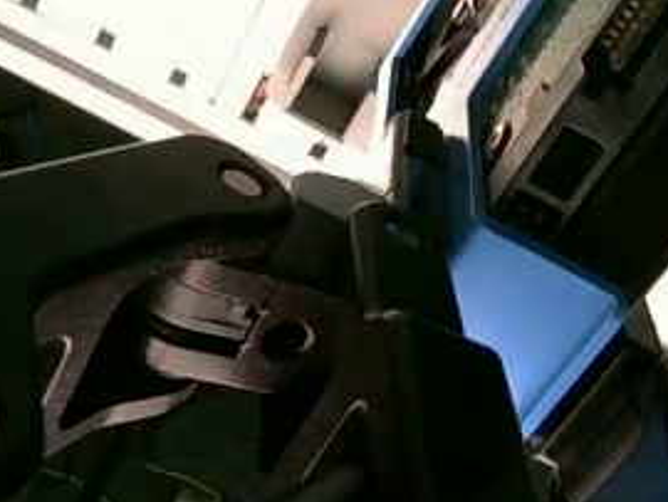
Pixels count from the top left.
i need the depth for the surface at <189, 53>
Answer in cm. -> about 50.3 cm
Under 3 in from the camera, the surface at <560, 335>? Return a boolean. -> false
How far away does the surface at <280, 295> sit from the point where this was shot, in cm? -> about 11.0 cm
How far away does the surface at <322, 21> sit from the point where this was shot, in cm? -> about 47.9 cm
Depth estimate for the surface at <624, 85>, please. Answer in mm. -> about 123 mm
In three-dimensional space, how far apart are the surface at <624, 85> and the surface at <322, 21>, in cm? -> about 37.0 cm
